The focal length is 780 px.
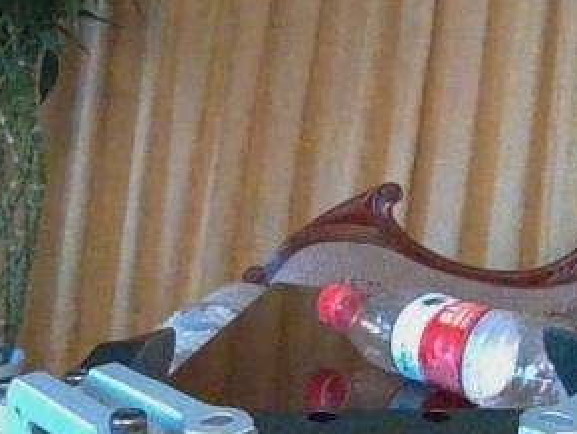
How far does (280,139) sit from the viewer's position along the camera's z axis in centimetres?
254.7

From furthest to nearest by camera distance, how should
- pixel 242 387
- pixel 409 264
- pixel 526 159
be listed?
1. pixel 526 159
2. pixel 409 264
3. pixel 242 387

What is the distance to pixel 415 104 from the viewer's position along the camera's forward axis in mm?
2469

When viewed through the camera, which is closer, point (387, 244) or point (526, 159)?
point (387, 244)

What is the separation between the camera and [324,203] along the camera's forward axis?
251.7 centimetres

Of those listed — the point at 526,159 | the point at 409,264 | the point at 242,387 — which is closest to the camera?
the point at 242,387

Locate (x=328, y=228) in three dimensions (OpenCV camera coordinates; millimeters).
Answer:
(104, 28, 2012)

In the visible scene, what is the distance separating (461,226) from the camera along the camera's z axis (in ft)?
8.17

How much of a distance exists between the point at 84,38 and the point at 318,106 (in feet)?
2.64

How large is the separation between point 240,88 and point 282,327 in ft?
6.54

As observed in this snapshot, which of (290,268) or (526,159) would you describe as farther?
(526,159)

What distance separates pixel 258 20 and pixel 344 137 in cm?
47.7

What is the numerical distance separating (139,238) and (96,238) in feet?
0.51

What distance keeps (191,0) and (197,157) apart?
1.701 feet

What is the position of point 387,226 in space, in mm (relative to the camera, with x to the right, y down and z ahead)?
(254, 23, 1986)

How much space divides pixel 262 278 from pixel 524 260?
0.93 m

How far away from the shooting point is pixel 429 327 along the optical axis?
515 mm

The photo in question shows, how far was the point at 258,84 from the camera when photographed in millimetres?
2546

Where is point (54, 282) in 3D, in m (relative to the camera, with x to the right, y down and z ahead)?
(-0.773, 0.214, 2.648)

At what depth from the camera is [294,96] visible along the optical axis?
2532mm

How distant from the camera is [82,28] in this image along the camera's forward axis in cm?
252.1

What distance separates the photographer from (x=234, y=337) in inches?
23.35

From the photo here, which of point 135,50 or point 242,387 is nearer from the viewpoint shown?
point 242,387
